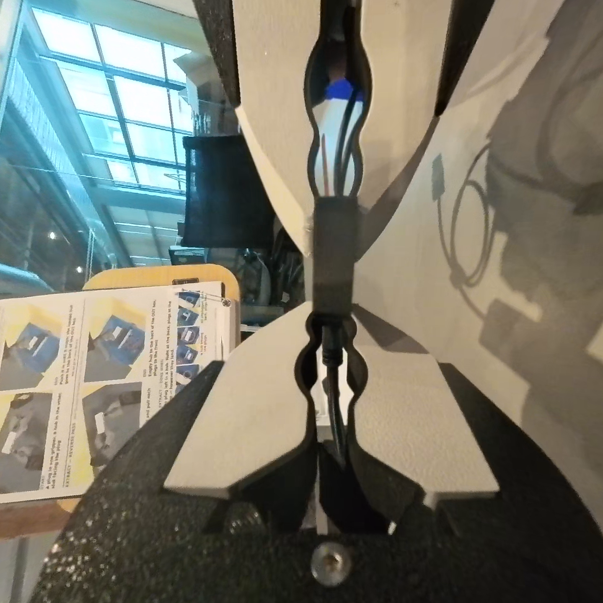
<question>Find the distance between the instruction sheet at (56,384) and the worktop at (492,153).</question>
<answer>Best guess: 57.3 cm.</answer>
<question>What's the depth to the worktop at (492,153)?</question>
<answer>Close to 24.0 cm.</answer>
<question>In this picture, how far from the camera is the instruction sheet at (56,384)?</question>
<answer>Maybe 48.4 cm.</answer>
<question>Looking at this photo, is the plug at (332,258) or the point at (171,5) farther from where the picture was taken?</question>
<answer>The point at (171,5) is deeper.</answer>
